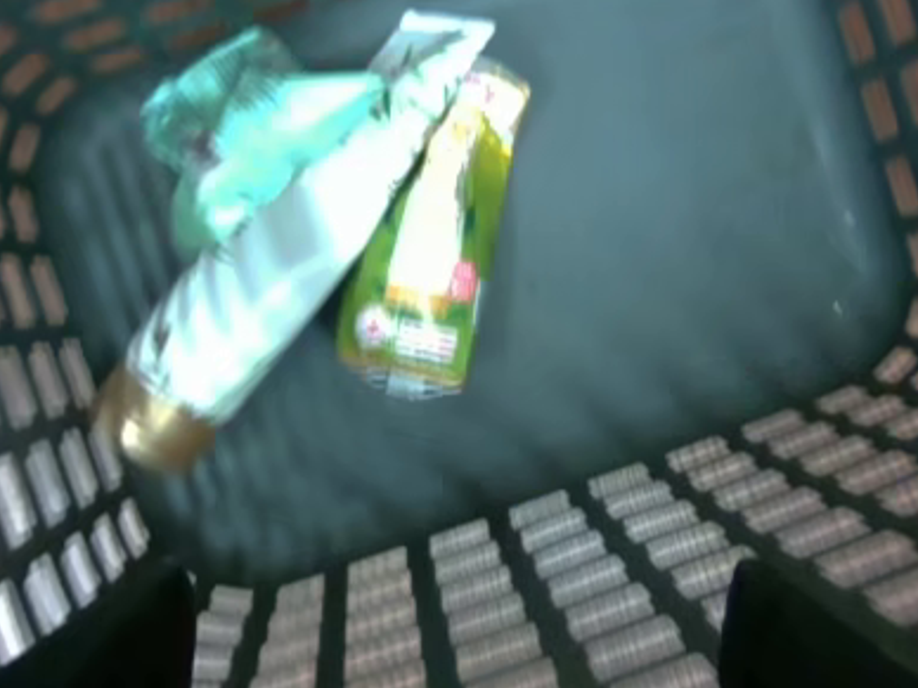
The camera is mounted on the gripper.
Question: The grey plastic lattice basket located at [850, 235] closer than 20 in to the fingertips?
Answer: Yes.

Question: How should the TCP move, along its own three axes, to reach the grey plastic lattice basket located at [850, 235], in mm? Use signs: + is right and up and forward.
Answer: (190, -45, 271)

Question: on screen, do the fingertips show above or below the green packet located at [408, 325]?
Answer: Below.

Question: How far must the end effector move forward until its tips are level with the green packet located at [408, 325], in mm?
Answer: 196

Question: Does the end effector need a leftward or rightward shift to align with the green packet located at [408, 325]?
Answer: left

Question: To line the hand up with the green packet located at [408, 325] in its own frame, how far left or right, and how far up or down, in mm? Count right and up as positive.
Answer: (-14, -56)

